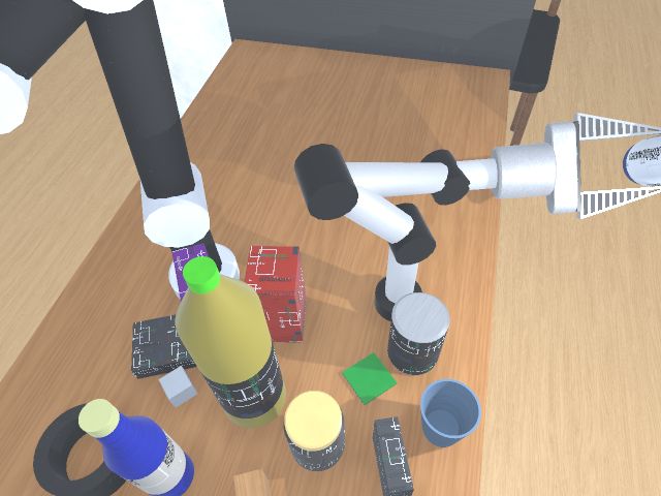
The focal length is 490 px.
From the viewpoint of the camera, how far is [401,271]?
0.661 m

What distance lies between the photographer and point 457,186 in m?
0.680

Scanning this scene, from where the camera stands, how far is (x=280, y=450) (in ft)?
2.107

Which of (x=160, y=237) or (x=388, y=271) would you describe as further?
(x=388, y=271)

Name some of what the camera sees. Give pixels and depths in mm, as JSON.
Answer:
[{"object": "cup", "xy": [448, 412], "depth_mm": 660}, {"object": "can", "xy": [417, 333], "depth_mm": 615}, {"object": "bottle", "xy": [230, 344], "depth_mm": 475}]

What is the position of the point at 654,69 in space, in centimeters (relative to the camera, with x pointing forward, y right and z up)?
(213.1, 140.3, 77.2)

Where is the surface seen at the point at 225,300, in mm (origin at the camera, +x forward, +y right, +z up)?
(460, -98, -49)

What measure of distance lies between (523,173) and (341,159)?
11.22 inches

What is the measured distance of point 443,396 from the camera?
0.637 meters

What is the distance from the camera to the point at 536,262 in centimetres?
154.5

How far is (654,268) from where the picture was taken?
4.982ft

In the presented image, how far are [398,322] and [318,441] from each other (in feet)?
0.571

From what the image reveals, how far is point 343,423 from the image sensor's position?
57.9 cm

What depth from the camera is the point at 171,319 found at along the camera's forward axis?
2.403 feet

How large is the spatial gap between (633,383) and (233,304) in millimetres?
1261

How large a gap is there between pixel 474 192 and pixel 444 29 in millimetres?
430

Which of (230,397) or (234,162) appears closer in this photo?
(230,397)

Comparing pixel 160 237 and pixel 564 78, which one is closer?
pixel 160 237
